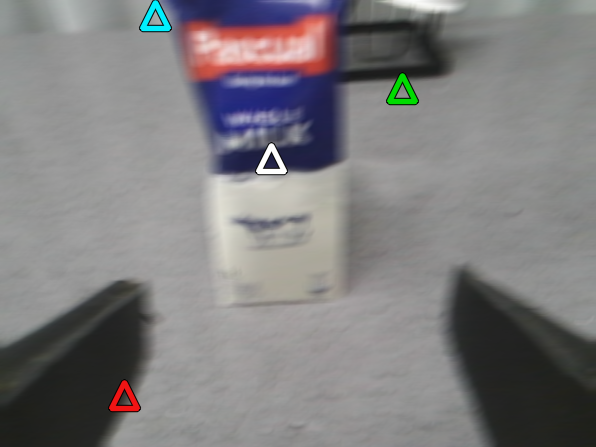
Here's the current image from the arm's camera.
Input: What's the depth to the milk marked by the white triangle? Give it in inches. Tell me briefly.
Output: 8.0in.
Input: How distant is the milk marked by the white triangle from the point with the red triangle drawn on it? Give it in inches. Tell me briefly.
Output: Around 4.9in, point to point.
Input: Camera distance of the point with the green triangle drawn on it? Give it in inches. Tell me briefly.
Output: Depth: 19.7in.
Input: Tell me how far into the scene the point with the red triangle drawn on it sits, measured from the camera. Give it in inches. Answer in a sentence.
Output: The point with the red triangle drawn on it sits about 3.8in away.
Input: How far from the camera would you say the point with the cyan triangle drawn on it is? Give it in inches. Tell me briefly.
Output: 25.0in.
